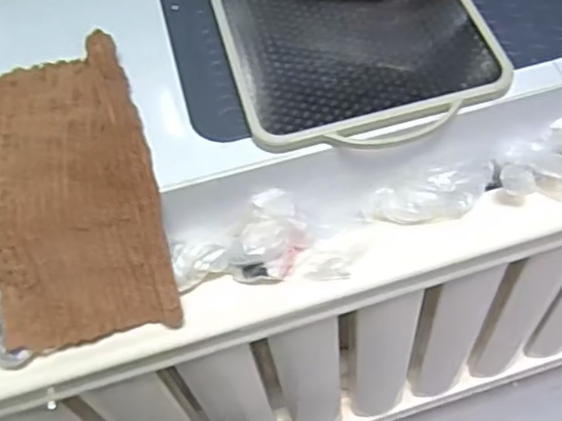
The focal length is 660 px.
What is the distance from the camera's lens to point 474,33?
0.616 metres

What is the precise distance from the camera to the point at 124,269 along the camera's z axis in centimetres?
58.4

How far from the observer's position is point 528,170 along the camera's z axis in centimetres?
63.4

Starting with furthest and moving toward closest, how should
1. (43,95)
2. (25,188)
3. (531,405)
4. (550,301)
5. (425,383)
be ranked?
(531,405), (425,383), (550,301), (43,95), (25,188)

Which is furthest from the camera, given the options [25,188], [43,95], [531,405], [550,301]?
[531,405]

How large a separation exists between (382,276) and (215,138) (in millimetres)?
206

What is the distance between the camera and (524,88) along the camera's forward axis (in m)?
0.591

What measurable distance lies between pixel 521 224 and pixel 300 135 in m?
0.249

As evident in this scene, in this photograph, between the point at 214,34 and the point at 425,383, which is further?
the point at 425,383

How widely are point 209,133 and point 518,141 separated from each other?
310 millimetres

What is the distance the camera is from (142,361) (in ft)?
2.103

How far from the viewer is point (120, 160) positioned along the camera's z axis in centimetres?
56.9

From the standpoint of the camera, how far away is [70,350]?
611 millimetres

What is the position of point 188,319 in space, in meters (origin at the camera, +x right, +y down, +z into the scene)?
(-0.086, 0.101, 0.621)

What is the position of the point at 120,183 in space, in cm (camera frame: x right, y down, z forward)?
(-13.5, -2.3, 56.3)

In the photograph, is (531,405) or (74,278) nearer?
(74,278)

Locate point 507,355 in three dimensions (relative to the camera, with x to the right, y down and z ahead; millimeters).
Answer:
(353, 226, 1017)

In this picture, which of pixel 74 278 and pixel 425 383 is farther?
pixel 425 383

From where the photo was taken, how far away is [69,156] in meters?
0.583

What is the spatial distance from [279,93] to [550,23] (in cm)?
27.8

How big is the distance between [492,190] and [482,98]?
11.9 centimetres

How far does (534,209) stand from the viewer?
0.647m

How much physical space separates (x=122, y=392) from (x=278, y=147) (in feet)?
1.600
